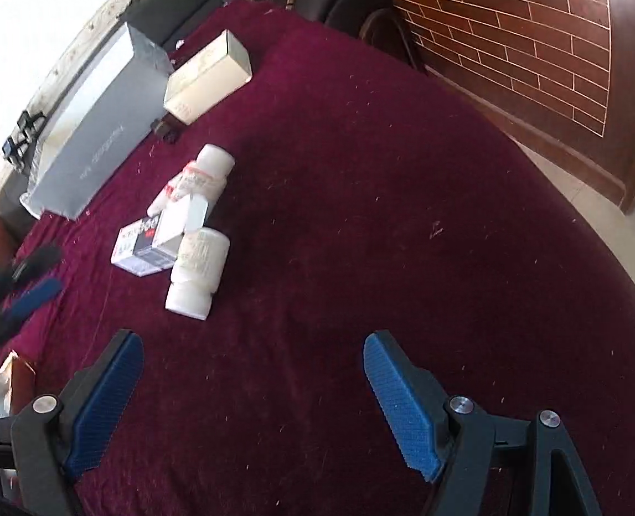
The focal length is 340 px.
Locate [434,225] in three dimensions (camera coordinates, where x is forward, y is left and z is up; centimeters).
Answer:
(16.8, -6.0, 1.6)

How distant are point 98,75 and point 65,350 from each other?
1.486ft

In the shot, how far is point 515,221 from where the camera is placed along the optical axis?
14.5cm

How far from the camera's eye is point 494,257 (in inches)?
5.73

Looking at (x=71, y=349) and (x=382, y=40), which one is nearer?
(x=71, y=349)

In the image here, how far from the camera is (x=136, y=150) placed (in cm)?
41.8

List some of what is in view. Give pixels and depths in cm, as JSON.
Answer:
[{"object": "small white box", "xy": [185, 215], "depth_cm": 22.5}, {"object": "wooden brick-patterned panel", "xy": [490, 5], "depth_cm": 54.4}, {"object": "blue-and-white printed box", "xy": [142, 243], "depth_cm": 24.4}, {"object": "black sofa", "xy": [181, 10], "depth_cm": 105.0}, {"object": "maroon tablecloth", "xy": [380, 215], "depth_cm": 18.7}, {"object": "white bottle", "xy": [196, 273], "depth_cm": 21.0}]

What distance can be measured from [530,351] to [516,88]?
35.35 inches

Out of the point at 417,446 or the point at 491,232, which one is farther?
the point at 491,232

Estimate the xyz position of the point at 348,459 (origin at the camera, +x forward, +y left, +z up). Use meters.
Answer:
(0.142, -0.019, -0.094)

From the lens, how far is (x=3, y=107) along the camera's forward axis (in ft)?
3.383

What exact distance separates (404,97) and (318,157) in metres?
0.074

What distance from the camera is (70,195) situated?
0.412 m

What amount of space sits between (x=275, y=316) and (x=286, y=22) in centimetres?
34.3

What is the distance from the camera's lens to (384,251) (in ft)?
0.583

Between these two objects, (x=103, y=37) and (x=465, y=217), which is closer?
(x=465, y=217)

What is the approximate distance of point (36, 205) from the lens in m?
0.387

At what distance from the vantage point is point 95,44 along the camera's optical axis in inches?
43.92
